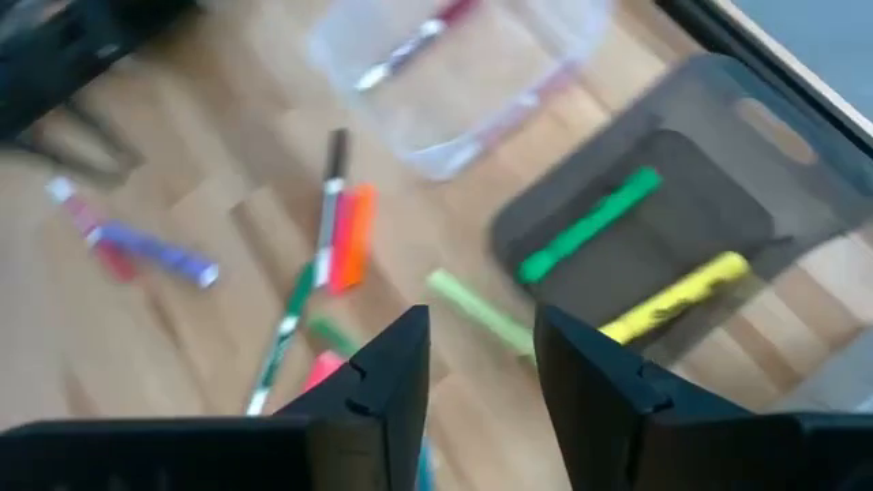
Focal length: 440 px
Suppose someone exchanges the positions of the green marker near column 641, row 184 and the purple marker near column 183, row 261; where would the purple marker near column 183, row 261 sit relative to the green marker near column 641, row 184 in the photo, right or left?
Right.
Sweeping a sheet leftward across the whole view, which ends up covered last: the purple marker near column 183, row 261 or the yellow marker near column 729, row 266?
The purple marker.
